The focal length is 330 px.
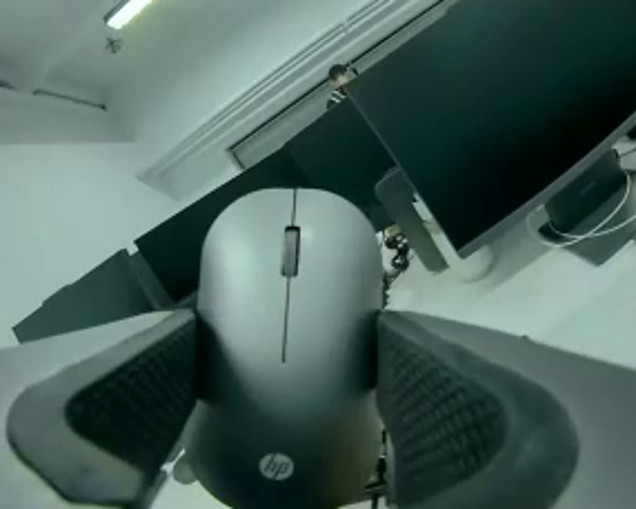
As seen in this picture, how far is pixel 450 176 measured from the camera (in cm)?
46.9

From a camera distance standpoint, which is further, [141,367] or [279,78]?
[279,78]

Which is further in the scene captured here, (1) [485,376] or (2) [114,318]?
(2) [114,318]

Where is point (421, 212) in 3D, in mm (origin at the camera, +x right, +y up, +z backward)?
(198, 74, -632)

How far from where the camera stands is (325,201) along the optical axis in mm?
115

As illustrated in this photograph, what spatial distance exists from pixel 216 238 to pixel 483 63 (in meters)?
0.50

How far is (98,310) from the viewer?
656mm

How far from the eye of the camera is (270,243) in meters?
0.11

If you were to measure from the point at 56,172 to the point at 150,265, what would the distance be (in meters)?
2.24

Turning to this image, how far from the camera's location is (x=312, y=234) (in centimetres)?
11.3

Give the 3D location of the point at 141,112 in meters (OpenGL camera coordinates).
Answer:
(-2.049, 1.525, -3.267)

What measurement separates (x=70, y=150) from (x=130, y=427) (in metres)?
3.40

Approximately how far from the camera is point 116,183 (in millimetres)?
2882

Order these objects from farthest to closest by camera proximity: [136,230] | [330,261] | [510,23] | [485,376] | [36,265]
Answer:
[136,230], [36,265], [510,23], [330,261], [485,376]

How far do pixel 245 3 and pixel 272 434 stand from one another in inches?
152.31

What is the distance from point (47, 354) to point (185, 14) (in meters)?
3.91

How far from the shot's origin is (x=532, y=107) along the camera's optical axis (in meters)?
0.42

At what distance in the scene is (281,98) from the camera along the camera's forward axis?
10.735ft

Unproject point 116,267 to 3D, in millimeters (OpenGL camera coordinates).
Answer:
(-394, -46, -619)

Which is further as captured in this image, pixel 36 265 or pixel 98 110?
pixel 98 110

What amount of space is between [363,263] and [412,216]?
2.056 ft

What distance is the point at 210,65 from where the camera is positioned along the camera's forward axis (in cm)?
304.4

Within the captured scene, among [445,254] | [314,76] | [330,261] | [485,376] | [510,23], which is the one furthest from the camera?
[314,76]
